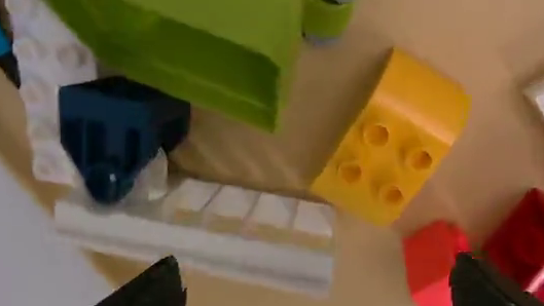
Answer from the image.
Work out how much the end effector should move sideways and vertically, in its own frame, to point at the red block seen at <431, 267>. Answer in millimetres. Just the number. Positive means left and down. -42, 37
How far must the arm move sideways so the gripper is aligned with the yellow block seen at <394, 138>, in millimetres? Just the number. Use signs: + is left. -25
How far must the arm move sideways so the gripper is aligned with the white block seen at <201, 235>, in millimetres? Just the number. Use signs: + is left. 38
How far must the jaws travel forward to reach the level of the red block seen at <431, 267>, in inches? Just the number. 1.6
